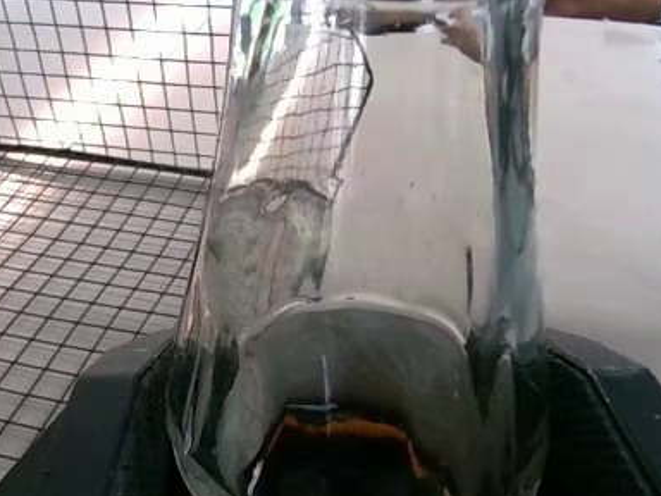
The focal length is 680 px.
**which of pixel (x=57, y=357) and pixel (x=596, y=360) does the camera see from farther away
Answer in a sentence.**
Given pixel (x=57, y=357) and pixel (x=596, y=360), the farther one from the lens is pixel (x=57, y=357).

**which of pixel (x=172, y=469) and pixel (x=12, y=309) does the camera see from farther away
Answer in a sentence.**
Given pixel (x=172, y=469) and pixel (x=12, y=309), the farther one from the lens is pixel (x=12, y=309).

**I want to know how far pixel (x=596, y=360) is from pixel (x=481, y=33). In cm, please. Answer in a sentence.**
The vector from pixel (x=596, y=360) to pixel (x=481, y=33) has a length of 3.9 centimeters.

**Check: pixel (x=570, y=445) nearer than 20 centimeters to camera?**
Yep.

